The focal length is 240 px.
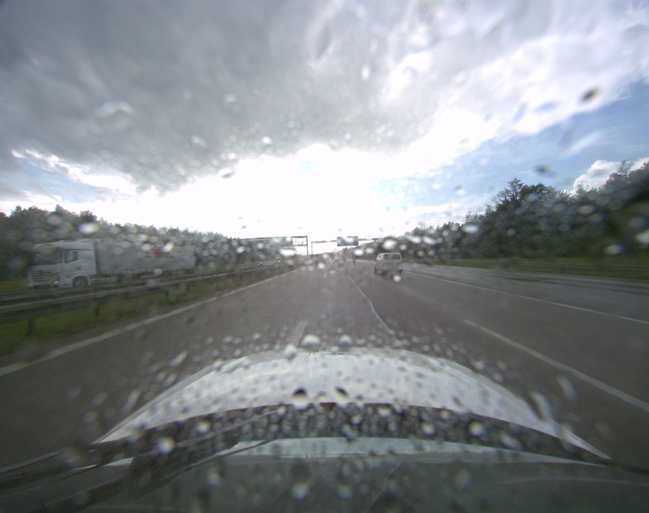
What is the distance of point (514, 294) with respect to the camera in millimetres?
9117

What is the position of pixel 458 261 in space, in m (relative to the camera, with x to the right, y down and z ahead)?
(18.64, 0.85, 35.06)

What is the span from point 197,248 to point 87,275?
15520 millimetres

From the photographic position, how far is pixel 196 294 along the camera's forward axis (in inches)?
386

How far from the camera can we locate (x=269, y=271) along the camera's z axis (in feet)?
81.9

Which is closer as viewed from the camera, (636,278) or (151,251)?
(636,278)

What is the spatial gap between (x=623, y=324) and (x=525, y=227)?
145ft

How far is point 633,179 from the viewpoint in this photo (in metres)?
33.2

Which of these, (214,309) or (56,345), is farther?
(214,309)

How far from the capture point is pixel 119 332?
512cm

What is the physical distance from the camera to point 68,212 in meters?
46.1

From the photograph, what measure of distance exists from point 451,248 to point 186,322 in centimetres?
7154

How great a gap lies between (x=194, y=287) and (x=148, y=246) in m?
18.7

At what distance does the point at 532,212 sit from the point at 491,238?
25.3 feet

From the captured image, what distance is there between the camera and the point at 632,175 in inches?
1323

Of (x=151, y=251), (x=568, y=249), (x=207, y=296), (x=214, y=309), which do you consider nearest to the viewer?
(x=214, y=309)

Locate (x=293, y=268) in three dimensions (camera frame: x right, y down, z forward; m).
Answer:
(-4.86, 1.82, 32.72)

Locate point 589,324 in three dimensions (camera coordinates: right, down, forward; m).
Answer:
(5.47, 1.43, 5.10)

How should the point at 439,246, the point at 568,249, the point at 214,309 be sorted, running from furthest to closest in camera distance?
1. the point at 439,246
2. the point at 568,249
3. the point at 214,309

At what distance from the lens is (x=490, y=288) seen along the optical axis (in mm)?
10534

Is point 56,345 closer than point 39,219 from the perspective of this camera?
Yes

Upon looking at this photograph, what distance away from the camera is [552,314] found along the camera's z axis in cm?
601

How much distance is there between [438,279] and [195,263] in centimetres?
3130
